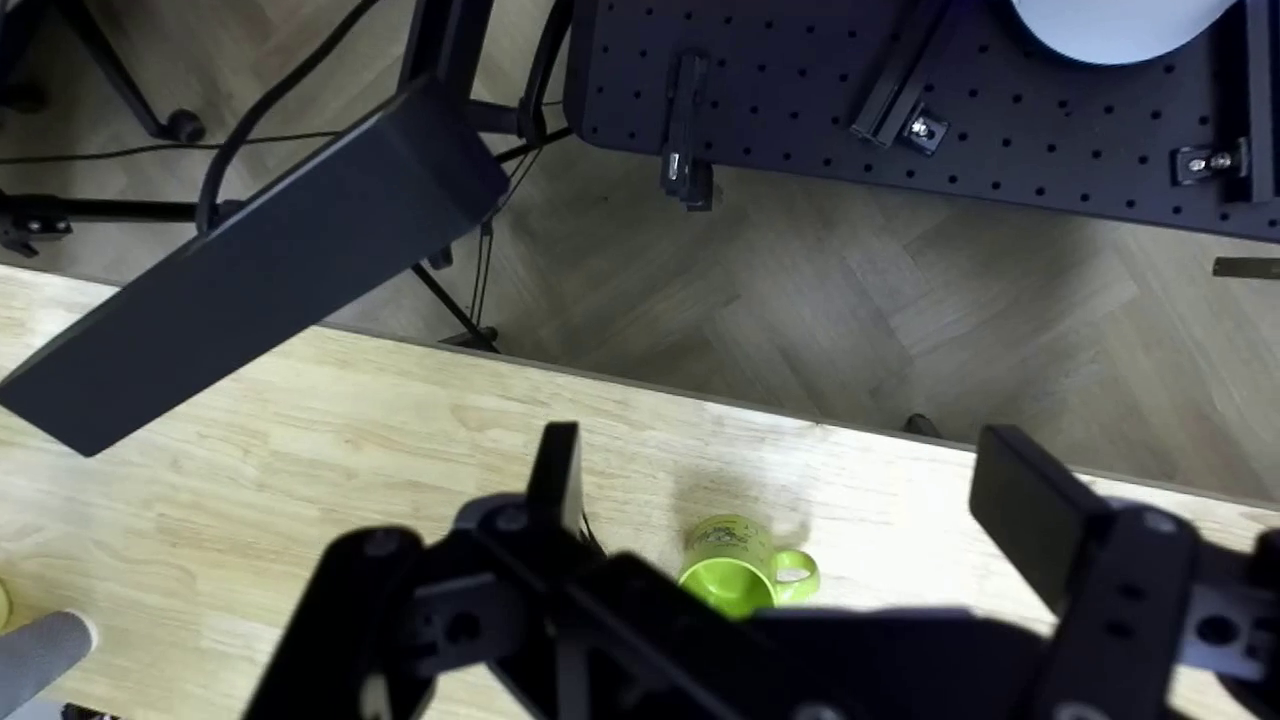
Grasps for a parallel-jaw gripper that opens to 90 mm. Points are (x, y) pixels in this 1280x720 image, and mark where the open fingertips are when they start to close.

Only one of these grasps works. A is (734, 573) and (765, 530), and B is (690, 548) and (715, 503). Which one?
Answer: A

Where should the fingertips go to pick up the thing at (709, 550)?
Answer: [[761, 608], [784, 545]]

